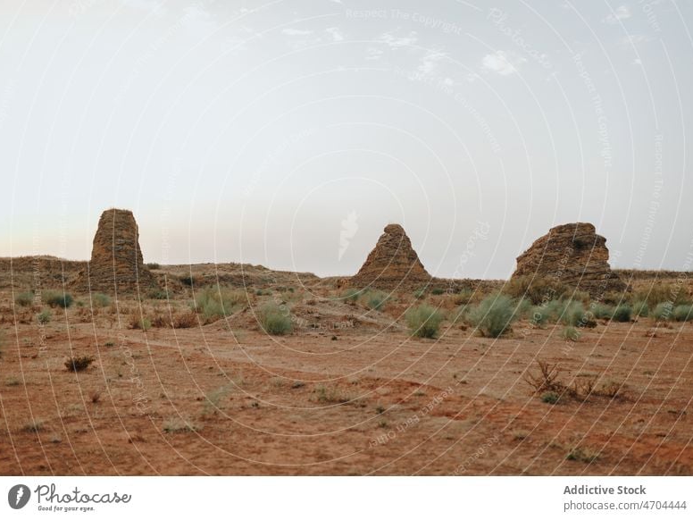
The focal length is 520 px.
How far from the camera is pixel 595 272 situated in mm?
34223

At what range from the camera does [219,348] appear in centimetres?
1383

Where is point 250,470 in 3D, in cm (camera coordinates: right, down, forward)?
(-106, 233, 579)

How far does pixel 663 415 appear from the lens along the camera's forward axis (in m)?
7.86

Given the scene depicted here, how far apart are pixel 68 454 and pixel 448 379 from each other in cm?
657

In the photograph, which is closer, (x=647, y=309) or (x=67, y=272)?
(x=647, y=309)

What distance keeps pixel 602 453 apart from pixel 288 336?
37.4 feet

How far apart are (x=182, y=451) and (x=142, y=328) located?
12.0 metres

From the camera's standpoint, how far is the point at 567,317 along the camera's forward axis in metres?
20.3

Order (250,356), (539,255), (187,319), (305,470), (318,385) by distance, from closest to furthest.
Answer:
(305,470)
(318,385)
(250,356)
(187,319)
(539,255)

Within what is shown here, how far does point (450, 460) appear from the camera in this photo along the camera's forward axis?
236 inches

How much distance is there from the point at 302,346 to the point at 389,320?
6.96 m

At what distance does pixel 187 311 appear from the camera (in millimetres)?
23793

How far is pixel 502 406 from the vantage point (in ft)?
26.7

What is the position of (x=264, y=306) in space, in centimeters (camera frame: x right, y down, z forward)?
(-298, 171, 1910)

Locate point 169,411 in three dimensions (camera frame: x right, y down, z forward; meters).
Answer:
(-2.72, 2.32, 8.04)

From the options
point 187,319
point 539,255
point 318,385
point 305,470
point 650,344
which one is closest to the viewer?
point 305,470

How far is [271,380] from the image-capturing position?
10.1m

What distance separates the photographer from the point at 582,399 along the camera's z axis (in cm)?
877

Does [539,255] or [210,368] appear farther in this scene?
[539,255]

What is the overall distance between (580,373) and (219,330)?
1133cm

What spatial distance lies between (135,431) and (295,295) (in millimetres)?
26227

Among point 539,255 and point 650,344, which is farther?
point 539,255
